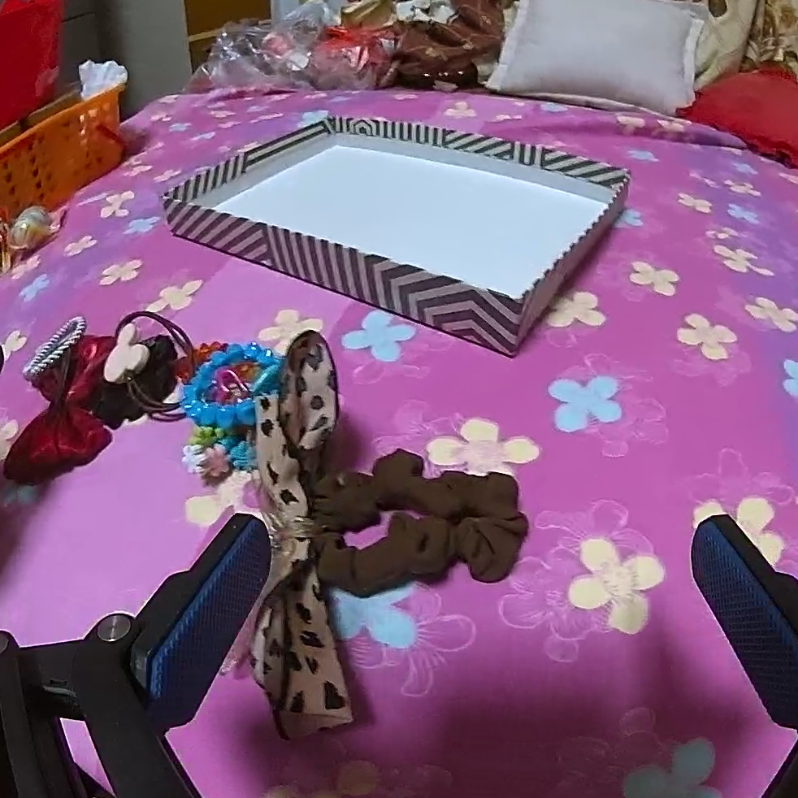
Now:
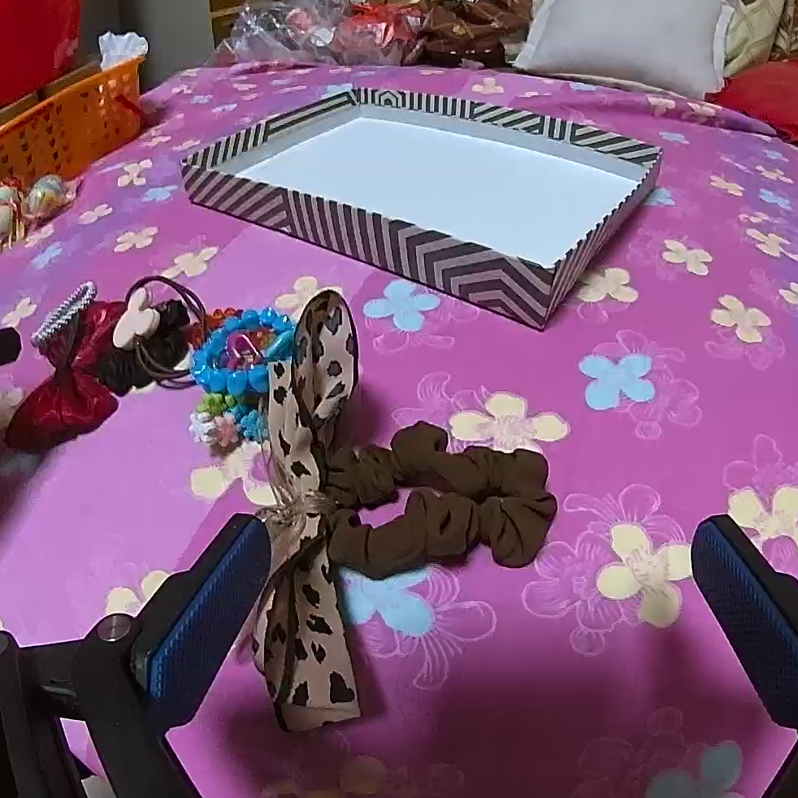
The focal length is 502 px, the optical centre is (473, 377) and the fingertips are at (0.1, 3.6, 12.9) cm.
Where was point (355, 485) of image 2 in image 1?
[339, 510]
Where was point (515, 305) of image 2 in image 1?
[486, 333]
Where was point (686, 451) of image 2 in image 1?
[652, 467]
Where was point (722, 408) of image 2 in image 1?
[687, 424]
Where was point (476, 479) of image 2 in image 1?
[452, 501]
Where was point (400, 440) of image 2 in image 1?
[380, 467]
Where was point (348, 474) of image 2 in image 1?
[332, 500]
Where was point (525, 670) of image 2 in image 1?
[504, 676]
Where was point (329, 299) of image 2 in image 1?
[310, 338]
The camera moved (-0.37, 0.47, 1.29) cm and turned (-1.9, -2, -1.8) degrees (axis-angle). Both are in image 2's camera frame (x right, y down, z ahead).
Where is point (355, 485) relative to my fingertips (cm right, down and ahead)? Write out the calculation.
In image 1: (339, 510)
Lens distortion: small
Corrected for the turn = (339, 510) rotated by (1.9, 2, 1.8) degrees = (355, 487)
Shift in y = 487 - 485 = 2 px, too small to triangulate
Depth by eye ≈ 16.5 cm
Right of the camera ≈ -4.0 cm
Down from the camera ≈ 3.7 cm
Offset = (right, down, depth) - fingertips = (-4.0, 3.7, 16.5) - (0.1, 3.6, 12.9) = (-4.1, 0.1, 3.6) cm
Between the fingers? no
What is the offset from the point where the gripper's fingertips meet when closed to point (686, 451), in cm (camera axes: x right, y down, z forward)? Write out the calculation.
In image 1: (652, 467)
Lens distortion: too large to triangulate
Depth by eye ≈ 19.5 cm
Right of the camera ≈ 8.9 cm
Down from the camera ≈ 3.1 cm
Offset = (right, down, depth) - fingertips = (8.9, 3.1, 19.5) - (0.1, 3.6, 12.9) = (8.8, -0.5, 6.6) cm
Between the fingers? no
